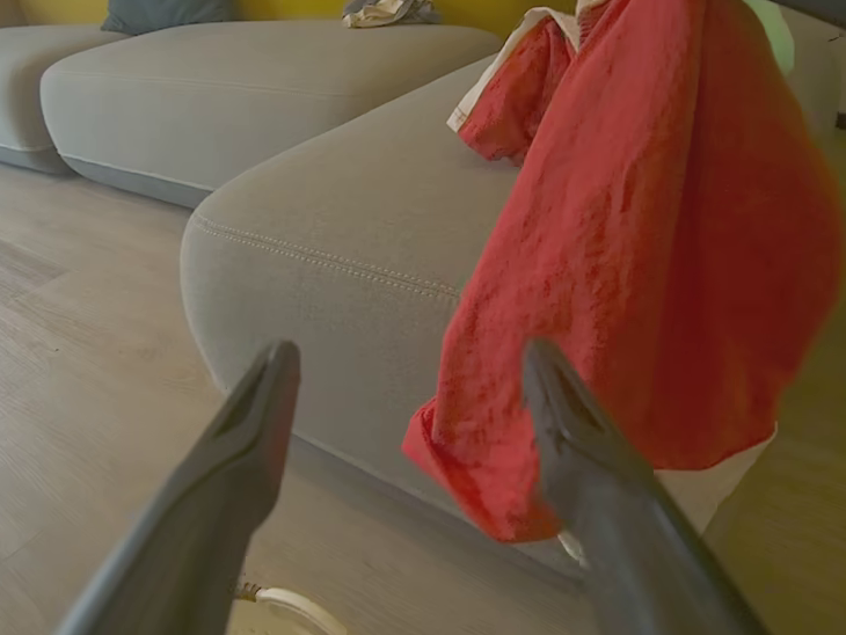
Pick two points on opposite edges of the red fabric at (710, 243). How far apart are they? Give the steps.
Physical size ≈ 13.9 cm
Opposite edges: (506, 206), (840, 267)
Apparent size = √((840 - 506)² + (267 - 206)²) = 340 px
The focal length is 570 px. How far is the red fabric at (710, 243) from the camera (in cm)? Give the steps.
Distance = focal length × physical size / apparent size = 570 × 13.9 / 340 = 23.3 cm
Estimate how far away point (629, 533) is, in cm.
6.8
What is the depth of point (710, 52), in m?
0.21
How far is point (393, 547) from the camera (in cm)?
61.7
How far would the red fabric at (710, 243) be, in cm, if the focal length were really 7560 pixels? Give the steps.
Distance = focal length × physical size / apparent size = 7560 × 13.9 / 340 = 309.1 cm
